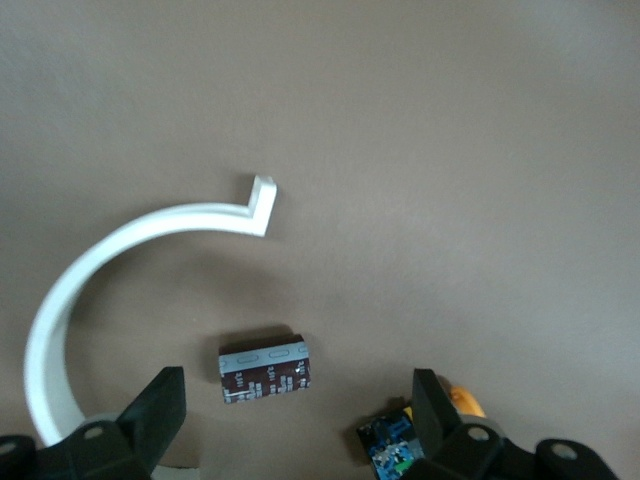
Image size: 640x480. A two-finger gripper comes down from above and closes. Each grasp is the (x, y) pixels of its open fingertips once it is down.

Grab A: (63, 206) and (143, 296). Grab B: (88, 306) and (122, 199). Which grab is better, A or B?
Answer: A

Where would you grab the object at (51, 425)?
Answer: [[79, 227], [136, 271]]

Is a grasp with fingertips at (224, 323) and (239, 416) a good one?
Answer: Yes

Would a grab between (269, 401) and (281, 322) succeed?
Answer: Yes

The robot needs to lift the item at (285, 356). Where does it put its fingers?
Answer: [[260, 327], [268, 401]]

